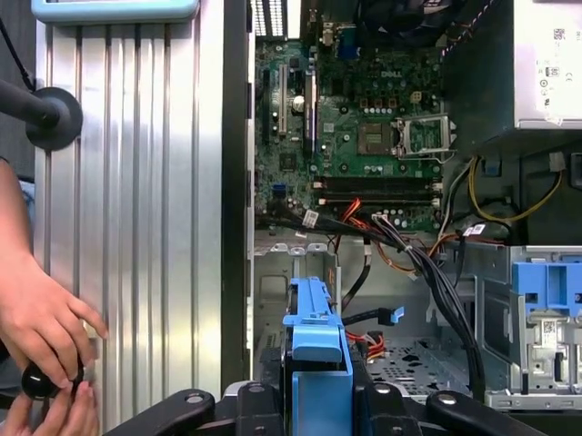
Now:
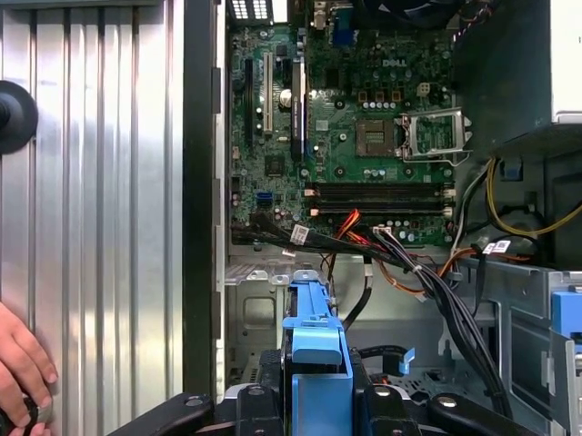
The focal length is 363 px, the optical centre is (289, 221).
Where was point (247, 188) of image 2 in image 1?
[264, 181]
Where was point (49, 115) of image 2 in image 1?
[92, 117]
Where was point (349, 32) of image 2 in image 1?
[353, 48]
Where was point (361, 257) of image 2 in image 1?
[361, 240]
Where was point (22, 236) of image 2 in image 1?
[68, 221]
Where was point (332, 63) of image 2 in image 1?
[337, 73]
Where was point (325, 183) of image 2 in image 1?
[331, 177]
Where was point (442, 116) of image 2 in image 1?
[431, 120]
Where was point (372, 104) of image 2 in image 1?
[372, 110]
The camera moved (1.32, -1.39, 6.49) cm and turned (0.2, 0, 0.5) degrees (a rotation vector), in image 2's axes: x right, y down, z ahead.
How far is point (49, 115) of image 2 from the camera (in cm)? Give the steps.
Match in image 1: (92, 117)
Lens distortion: small
Without the rotation = (92, 117) rotated by (-0.2, 0, -0.5) degrees = (91, 120)
Disparity in x = 91 − 49 = 42 px
Pixels from centre = 91 − 289 = -198 px
Depth = (focal length × move right − pixels from centre × move ahead) ÷ disparity = (363 × 1.32 − (-198) × 6.49) ÷ 42 = (479.16 − (-1285.02)) ÷ 42 = 1764.18 ÷ 42 = 42.0 cm
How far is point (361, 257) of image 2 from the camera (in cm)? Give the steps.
Match in image 1: (361, 240)
Lens distortion: small
Without the rotation = (361, 240) rotated by (-0.2, 0, -0.5) degrees = (361, 241)
Disparity in y = 241 − 257 = -16 px
Pixels from centre = 241 − 221 = 20 px
Depth = (focal length × move down − pixels from centre × move ahead) ÷ disparity = (363 × (-1.39) − 20 × 6.49) ÷ (-16) = (-504.57 − 129.8) ÷ (-16) = -634.37 ÷ (-16) = 39.6 cm
